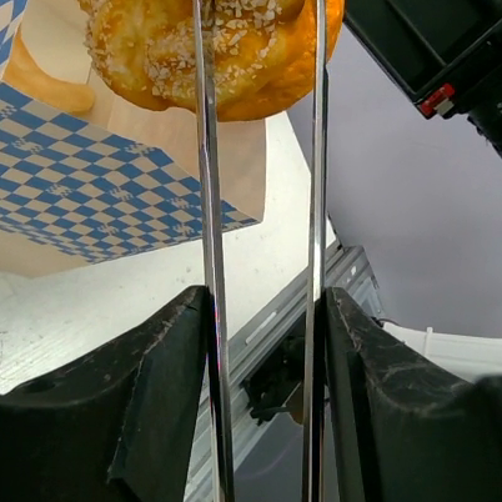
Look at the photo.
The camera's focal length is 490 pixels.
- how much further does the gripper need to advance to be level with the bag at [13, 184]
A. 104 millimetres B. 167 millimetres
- A. 104 millimetres
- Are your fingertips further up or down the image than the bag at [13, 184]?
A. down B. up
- A. down
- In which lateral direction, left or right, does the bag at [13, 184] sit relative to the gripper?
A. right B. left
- B. left
